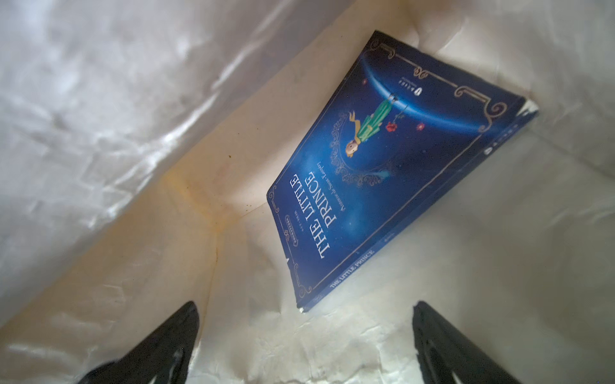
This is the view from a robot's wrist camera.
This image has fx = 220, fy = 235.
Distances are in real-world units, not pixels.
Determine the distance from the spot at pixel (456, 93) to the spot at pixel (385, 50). Roughly 8 cm.
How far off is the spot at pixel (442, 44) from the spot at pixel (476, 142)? Roughly 8 cm.
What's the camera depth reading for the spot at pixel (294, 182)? Roughly 25 cm.
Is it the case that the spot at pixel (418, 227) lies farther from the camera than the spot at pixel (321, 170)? Nope.
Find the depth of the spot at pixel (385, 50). Roughly 19 cm.
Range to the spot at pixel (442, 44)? Roughly 16 cm.
